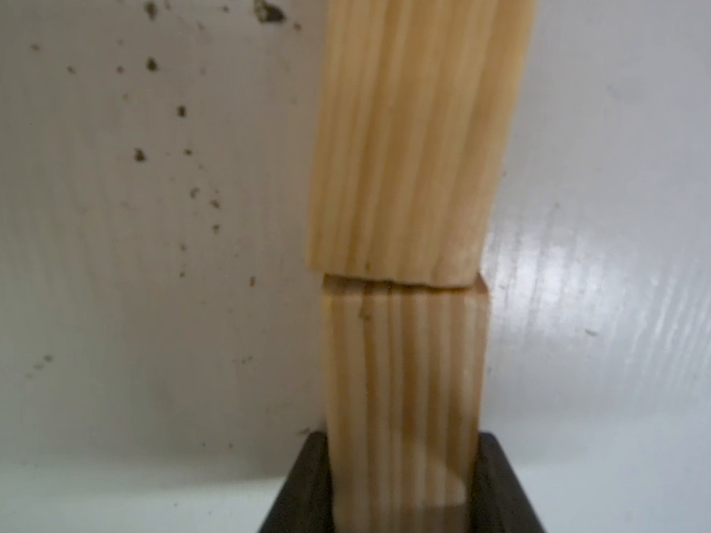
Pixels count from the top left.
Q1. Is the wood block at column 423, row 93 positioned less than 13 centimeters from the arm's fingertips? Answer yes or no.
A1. yes

